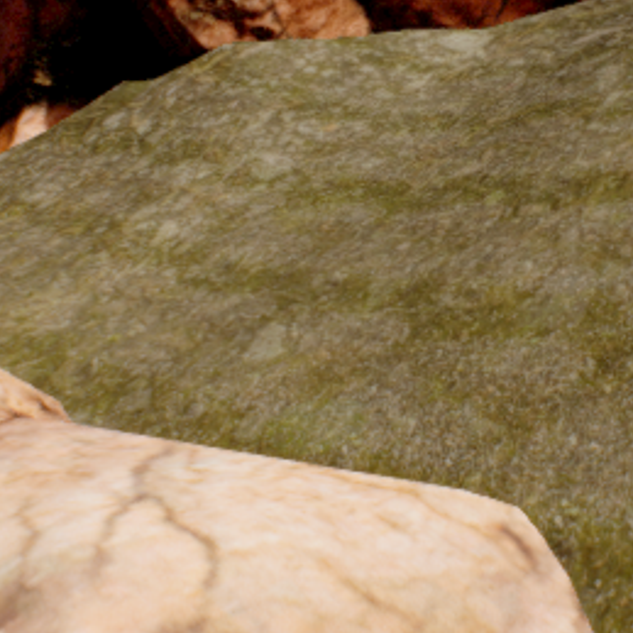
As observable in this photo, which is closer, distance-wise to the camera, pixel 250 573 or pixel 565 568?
pixel 250 573

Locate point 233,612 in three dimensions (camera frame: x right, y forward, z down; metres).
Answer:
(-0.50, 6.31, 1.98)

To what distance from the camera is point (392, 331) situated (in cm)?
1181

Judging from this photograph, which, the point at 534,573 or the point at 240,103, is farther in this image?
the point at 240,103

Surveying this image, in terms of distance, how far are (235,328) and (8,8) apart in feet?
74.5

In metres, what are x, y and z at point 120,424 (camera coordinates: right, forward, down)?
(-2.70, 12.68, 1.39)

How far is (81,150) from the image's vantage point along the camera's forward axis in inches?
937

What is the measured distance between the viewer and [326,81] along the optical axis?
21828 millimetres

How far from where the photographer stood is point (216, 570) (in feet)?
21.7

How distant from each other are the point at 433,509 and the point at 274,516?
156 cm

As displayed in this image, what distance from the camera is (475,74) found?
20.0 m

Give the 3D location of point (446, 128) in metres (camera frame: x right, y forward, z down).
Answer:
(3.03, 17.78, -4.41)

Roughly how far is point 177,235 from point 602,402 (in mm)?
11100

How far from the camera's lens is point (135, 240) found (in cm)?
1783

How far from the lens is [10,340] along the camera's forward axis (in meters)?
15.9

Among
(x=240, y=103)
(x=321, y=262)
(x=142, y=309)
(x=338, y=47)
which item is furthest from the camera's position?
(x=338, y=47)

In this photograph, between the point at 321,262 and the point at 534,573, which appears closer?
the point at 534,573

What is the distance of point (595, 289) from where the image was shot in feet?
34.1

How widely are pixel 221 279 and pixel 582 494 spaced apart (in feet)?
29.7

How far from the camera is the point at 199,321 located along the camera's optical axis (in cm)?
1449

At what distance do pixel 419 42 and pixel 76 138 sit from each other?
10.6 metres

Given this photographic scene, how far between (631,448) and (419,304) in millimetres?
4500

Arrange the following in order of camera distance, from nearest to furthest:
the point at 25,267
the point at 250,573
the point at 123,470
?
the point at 250,573
the point at 123,470
the point at 25,267
